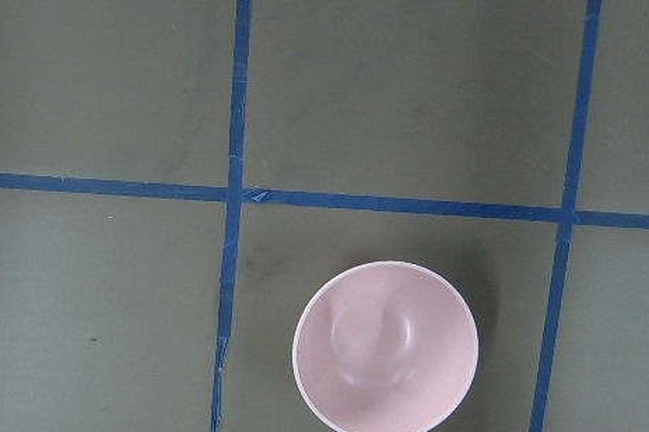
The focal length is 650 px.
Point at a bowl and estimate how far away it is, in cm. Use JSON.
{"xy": [386, 336], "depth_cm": 46.7}
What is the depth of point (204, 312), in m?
0.463
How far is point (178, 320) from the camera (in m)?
0.463
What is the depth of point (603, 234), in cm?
46.1
